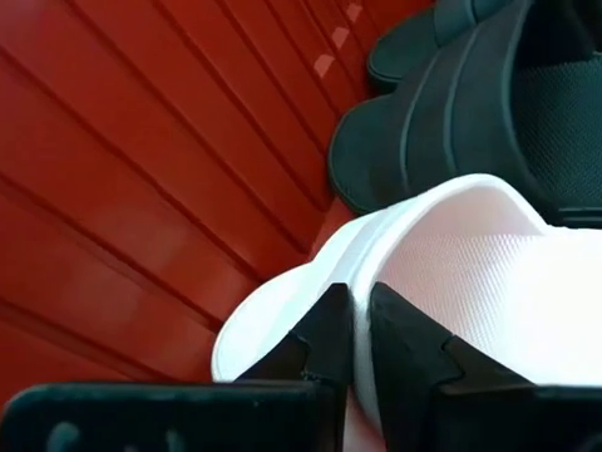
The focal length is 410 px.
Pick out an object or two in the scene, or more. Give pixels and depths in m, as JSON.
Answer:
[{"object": "pink slide", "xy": [519, 301], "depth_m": 0.138}]

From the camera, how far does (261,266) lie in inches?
8.71

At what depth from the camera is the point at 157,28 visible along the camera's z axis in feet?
0.58

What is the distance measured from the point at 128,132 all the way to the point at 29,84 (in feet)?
0.12

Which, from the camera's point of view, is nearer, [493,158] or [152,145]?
[493,158]

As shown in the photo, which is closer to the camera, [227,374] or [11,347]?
[11,347]

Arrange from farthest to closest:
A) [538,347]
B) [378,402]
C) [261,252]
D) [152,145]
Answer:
[261,252] > [152,145] > [538,347] > [378,402]

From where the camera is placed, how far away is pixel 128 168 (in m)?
0.17

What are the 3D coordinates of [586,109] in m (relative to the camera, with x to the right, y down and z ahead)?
(0.125, -0.051, 0.170)

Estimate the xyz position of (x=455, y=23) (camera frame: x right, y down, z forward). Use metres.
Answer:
(0.091, -0.119, 0.233)

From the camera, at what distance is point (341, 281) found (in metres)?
0.11

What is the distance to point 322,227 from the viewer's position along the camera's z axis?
0.26 m

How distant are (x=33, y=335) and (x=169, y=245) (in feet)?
0.20

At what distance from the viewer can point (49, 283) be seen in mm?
144

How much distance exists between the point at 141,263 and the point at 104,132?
0.05 m

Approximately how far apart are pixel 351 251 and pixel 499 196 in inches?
2.36

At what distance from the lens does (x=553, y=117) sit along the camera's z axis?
0.579ft

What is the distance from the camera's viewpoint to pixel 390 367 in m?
0.08
